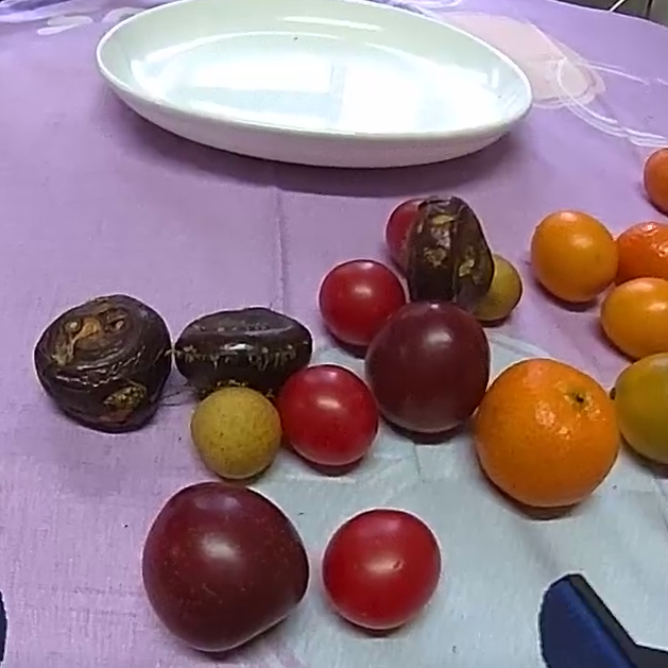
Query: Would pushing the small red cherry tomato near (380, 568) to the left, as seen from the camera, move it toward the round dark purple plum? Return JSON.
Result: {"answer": "yes"}
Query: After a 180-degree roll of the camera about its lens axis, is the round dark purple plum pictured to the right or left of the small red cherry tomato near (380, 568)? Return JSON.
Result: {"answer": "right"}
